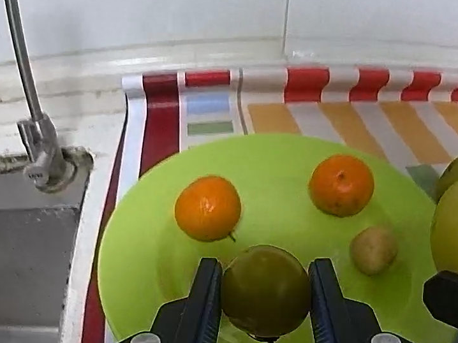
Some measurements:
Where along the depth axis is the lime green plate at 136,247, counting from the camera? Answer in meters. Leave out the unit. 0.220
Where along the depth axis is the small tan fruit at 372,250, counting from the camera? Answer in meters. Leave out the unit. 0.221
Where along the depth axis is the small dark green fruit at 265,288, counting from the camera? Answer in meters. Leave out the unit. 0.105
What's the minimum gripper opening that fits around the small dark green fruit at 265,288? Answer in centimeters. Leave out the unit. 2.8
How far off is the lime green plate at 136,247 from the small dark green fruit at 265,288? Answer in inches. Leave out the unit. 5.5
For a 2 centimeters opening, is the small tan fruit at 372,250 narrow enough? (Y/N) N
